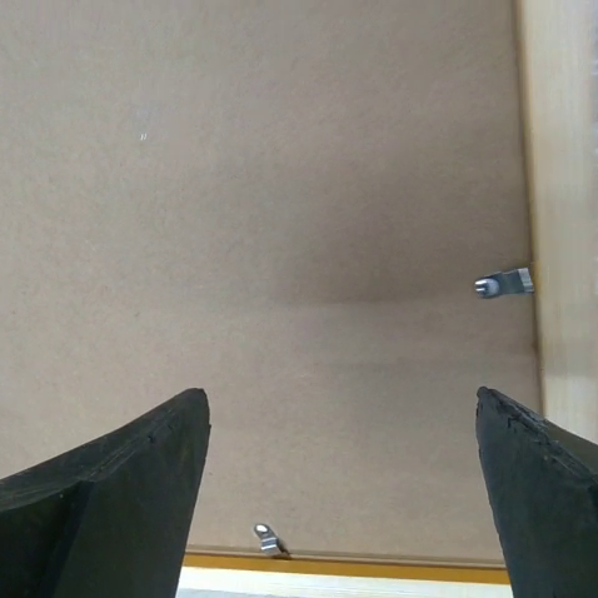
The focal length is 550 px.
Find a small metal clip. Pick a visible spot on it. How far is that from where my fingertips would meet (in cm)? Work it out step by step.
Where the fingertips would meet: at (342, 404), depth ≈ 14.8 cm
Small metal clip: at (270, 541), depth ≈ 24.4 cm
Ahead = object depth - fingertip depth = 24.4 - 14.8 = 9.6 cm
Right of the fingertips ≈ -3.3 cm
Down from the fingertips ≈ 7.9 cm
Total distance = √(ahead² + right² + down²) = √(9.6² + (-3.3)² + 7.9²) = 12.9 cm
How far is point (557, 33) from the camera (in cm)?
13.8
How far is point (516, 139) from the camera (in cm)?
15.2
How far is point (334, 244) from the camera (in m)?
0.177
